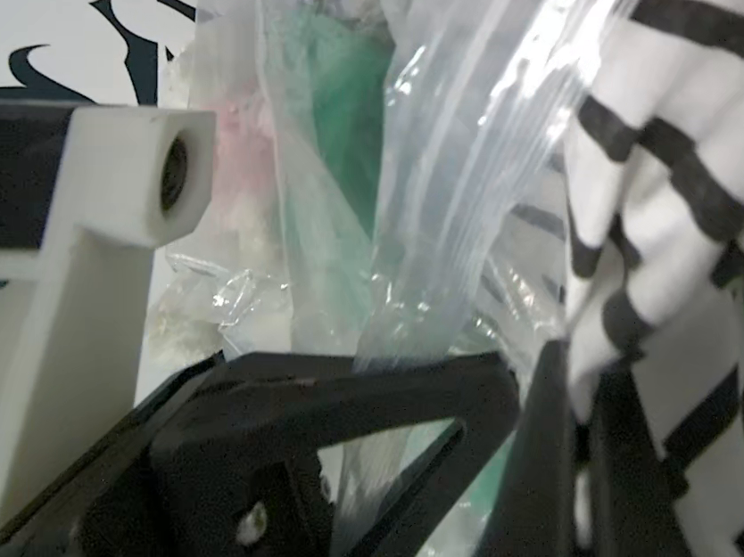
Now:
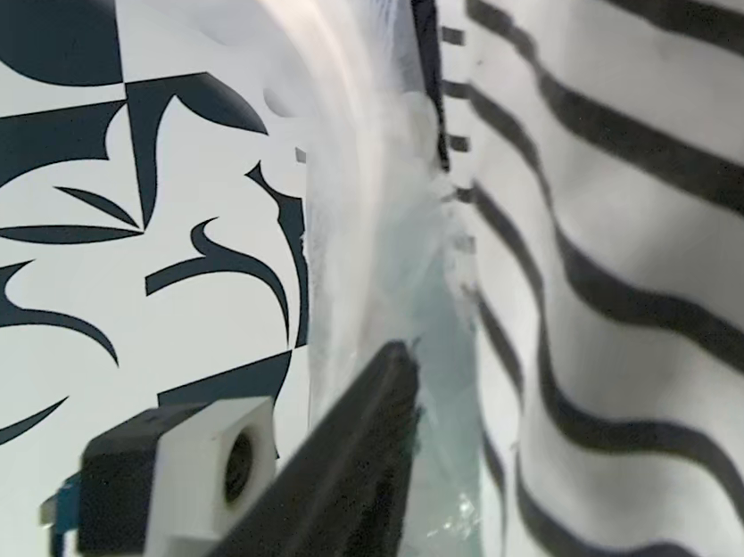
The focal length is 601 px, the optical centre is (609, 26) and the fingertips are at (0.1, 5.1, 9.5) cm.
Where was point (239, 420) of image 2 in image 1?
[179, 116]
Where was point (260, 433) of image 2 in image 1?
[200, 146]
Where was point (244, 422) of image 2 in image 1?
[185, 122]
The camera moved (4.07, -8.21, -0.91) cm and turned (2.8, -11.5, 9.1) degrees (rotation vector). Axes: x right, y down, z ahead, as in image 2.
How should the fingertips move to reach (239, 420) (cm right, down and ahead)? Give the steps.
In image 1: (179, 116)
Lens distortion: small, but non-square pixels can throw off triangulation
Estimated depth ≈ 19.7 cm
Right of the camera ≈ -12.1 cm
Down from the camera ≈ 12.1 cm
From the fingertips = (right, down, depth) - fingertips = (-12.1, 12.1, 19.7) - (0.1, 5.1, 9.5) = (-12.2, 7.0, 10.2) cm
Between the fingers? no
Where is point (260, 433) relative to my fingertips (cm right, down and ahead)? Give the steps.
In image 1: (200, 146)
Lens distortion: small, but non-square pixels can throw off triangulation
Estimated depth ≈ 20.5 cm
Right of the camera ≈ -11.9 cm
Down from the camera ≈ 13.0 cm
From the fingertips = (right, down, depth) - fingertips = (-11.9, 13.0, 20.5) - (0.1, 5.1, 9.5) = (-12.0, 7.9, 11.0) cm
Between the fingers? no
